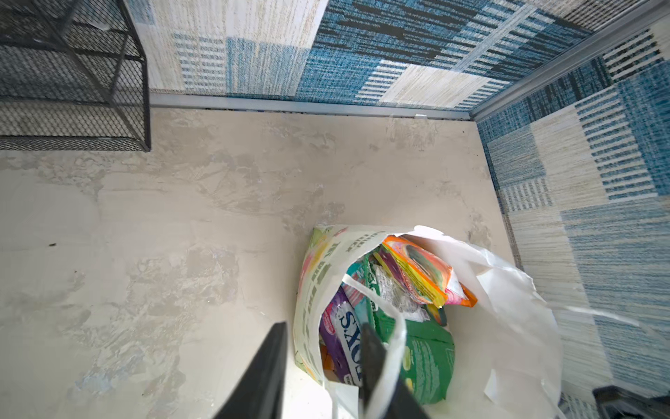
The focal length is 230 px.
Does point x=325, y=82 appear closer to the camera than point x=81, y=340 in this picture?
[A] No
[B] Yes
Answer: A
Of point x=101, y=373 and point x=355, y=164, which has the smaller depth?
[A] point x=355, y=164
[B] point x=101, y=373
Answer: B
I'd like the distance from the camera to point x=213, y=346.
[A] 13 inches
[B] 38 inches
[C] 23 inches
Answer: A
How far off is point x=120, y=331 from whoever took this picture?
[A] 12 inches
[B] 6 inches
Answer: A
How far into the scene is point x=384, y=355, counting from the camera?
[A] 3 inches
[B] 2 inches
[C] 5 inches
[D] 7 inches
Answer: A
